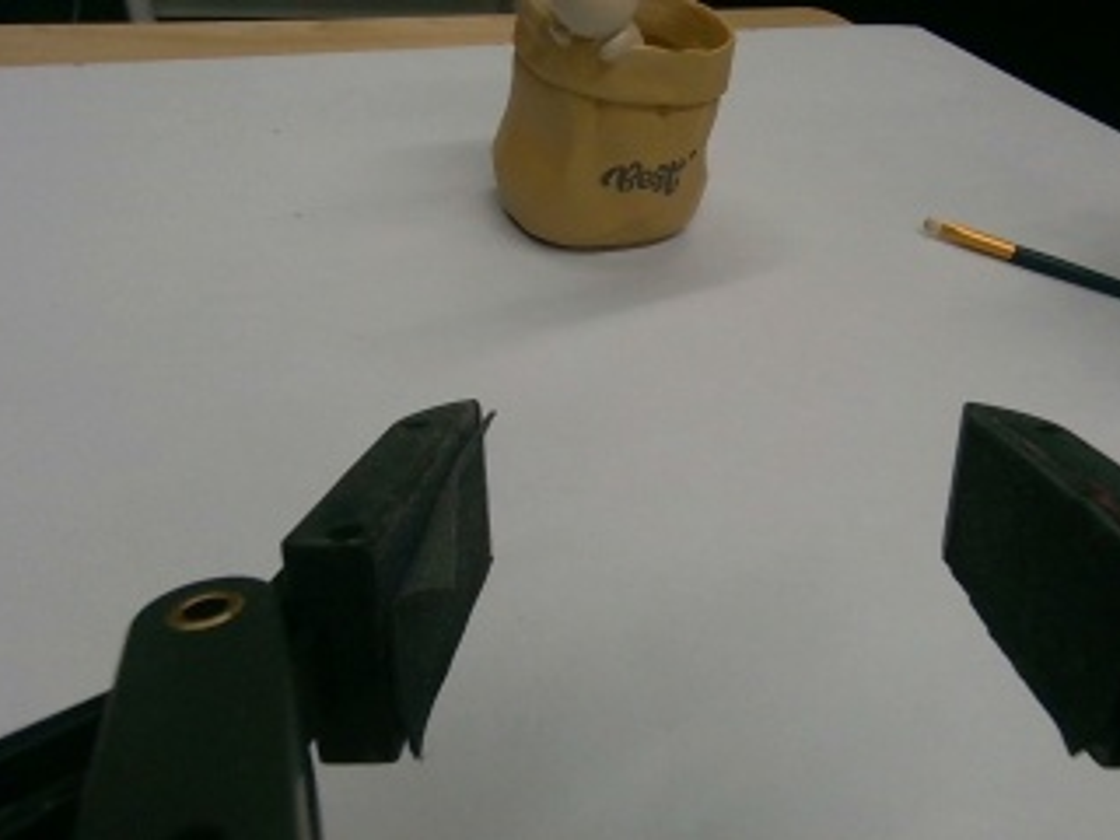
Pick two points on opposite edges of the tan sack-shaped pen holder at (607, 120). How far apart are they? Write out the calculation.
Physical span ~ 7.4 cm
Opposite edges: (509, 103), (709, 138)
Span in the image = sqrt((709 - 509)**2 + (138 - 103)**2) = 203 px
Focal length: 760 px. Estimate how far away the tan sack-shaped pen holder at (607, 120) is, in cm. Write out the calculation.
Depth = focal length * physical span / span in the image = 760 * 7.4 / 203 = 27.7 cm
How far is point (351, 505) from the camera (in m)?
0.071
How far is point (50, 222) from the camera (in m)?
0.249
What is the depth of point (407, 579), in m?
0.072
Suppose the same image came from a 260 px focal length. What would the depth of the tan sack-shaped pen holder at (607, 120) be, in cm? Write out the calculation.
Depth = focal length * physical span / span in the image = 260 * 7.4 / 203 = 9.5 cm
